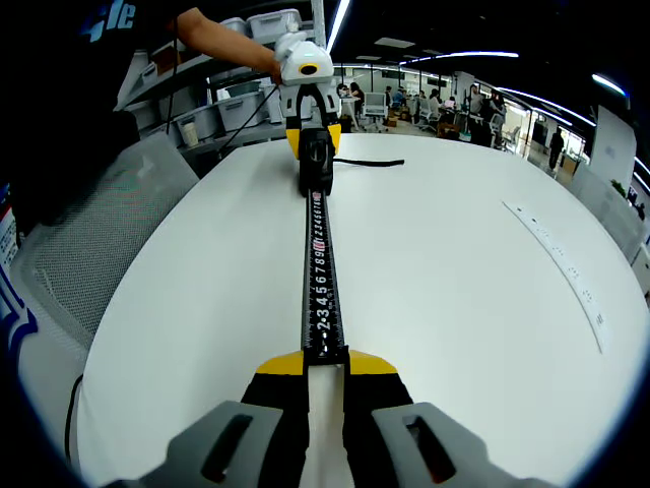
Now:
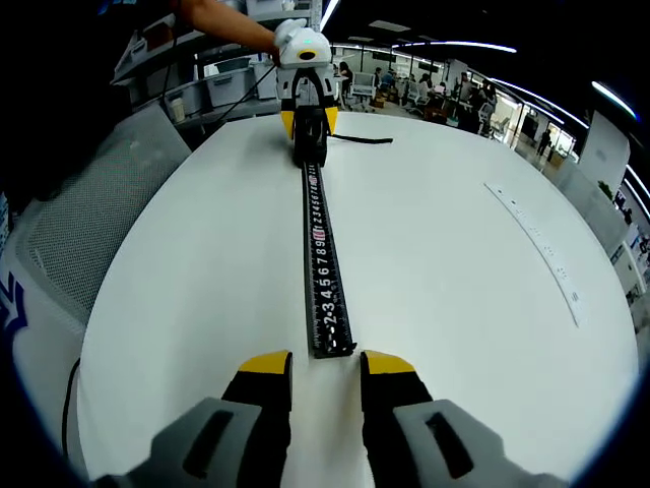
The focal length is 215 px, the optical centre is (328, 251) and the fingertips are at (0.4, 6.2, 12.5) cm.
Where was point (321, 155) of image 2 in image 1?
[327, 181]
